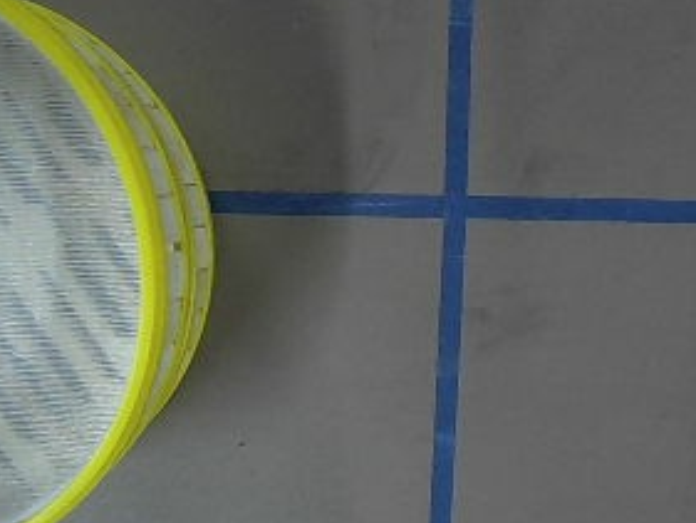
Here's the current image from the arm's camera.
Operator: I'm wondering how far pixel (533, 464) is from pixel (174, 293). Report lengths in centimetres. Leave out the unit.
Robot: 19.4
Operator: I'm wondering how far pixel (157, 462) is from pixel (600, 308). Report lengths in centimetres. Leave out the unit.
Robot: 21.0
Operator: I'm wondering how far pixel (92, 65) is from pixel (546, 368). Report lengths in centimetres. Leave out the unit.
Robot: 23.4
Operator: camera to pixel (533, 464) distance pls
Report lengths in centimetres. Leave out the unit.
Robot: 51.4
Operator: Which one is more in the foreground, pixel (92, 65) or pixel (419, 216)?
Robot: pixel (92, 65)
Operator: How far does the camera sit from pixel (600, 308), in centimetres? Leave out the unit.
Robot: 50.9
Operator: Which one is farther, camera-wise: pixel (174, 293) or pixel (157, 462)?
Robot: pixel (157, 462)
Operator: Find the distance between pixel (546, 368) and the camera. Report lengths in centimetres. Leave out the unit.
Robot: 51.1
